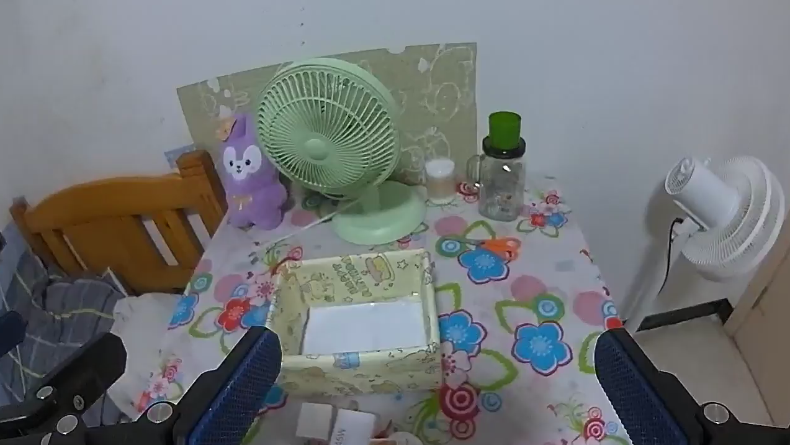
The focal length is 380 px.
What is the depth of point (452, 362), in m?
0.47
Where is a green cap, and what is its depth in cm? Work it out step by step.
Location: (503, 122)
Opposite edges: (505, 110), (505, 150)
Span in the image = 150 - 110 = 40 px
Real span: about 6.3 cm
Distance from the camera = focal length * real span / span in the image = 380 * 6.3 / 40 = 59.9 cm
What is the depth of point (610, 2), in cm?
56.2
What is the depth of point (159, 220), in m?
0.76
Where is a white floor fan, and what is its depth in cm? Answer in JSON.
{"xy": [731, 201], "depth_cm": 61.7}
